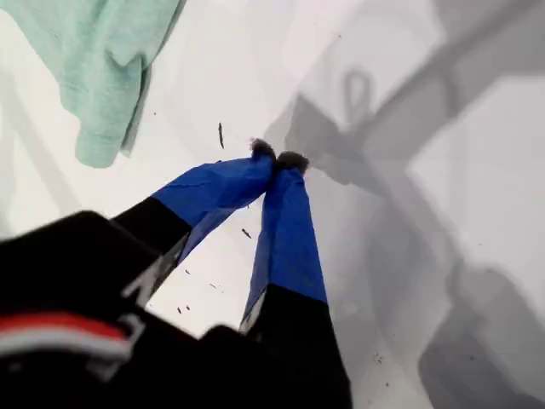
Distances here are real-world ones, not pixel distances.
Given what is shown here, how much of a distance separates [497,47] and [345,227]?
78mm

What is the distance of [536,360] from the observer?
131 mm

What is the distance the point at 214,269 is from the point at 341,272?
0.076m

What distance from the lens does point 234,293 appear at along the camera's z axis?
8.41 inches

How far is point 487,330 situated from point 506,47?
8.8 cm

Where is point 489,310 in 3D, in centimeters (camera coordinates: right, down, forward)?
(7.1, 3.4, 13.7)

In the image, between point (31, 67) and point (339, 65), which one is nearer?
point (339, 65)

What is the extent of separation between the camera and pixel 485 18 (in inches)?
4.62

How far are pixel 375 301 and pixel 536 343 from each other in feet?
0.175

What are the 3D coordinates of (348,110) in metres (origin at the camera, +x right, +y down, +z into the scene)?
(0.029, -0.034, 0.152)

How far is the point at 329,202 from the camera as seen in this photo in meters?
0.167

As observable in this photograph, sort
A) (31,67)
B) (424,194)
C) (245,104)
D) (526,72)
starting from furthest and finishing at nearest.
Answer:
1. (31,67)
2. (245,104)
3. (424,194)
4. (526,72)

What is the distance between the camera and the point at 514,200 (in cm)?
12.3

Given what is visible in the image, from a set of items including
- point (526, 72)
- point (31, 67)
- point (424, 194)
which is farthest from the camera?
point (31, 67)

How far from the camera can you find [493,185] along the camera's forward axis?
126 mm

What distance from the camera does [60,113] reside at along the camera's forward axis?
295mm

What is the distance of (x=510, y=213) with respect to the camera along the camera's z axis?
12.5cm

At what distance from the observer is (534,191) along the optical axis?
119 millimetres

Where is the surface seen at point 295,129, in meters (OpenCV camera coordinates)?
(0.010, -0.030, 0.168)

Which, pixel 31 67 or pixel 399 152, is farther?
pixel 31 67

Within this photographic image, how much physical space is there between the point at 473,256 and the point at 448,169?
0.029 metres

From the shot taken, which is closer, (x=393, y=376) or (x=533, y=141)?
(x=533, y=141)

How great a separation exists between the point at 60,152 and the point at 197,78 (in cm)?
16.7
